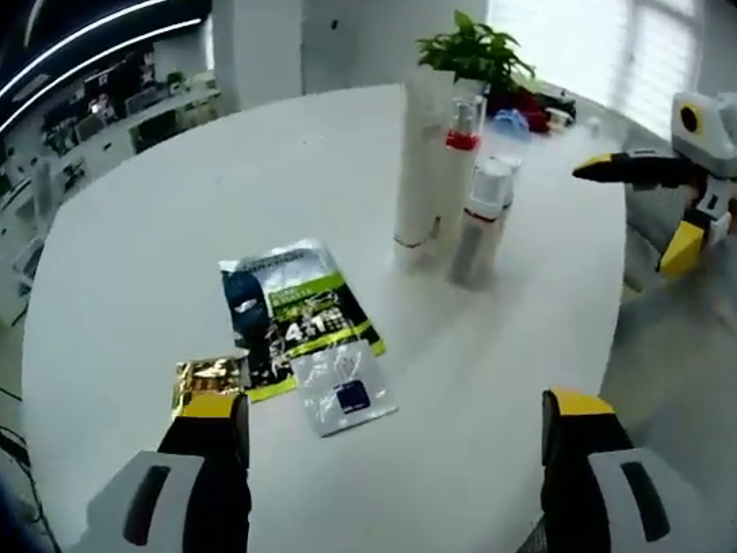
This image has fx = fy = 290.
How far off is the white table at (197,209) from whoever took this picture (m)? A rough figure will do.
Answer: Approximately 0.37 meters
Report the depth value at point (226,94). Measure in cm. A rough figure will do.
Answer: Approximately 206 centimeters
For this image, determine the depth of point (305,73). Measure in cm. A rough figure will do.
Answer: Approximately 274 centimeters
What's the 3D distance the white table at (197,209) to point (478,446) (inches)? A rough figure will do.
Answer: Approximately 18 inches
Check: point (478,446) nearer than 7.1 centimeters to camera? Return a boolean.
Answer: False
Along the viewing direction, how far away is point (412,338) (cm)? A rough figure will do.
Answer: Approximately 23 centimeters
